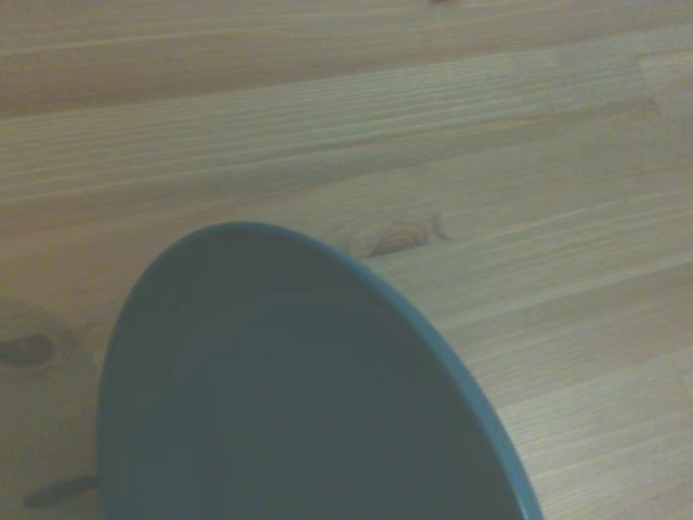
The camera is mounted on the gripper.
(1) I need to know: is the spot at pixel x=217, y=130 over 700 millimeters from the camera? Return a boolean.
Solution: False
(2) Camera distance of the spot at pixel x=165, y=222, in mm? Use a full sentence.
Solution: From the viewpoint of this photo, the spot at pixel x=165, y=222 is 319 millimeters away.
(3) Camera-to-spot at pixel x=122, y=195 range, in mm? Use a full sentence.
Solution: The spot at pixel x=122, y=195 appears at a camera distance of 317 millimeters.
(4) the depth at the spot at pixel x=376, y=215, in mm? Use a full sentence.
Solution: The range from the camera to the spot at pixel x=376, y=215 is 350 millimeters.
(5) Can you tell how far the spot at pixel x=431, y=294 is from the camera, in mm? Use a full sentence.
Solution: In camera coordinates, the spot at pixel x=431, y=294 has a depth of 345 millimeters.
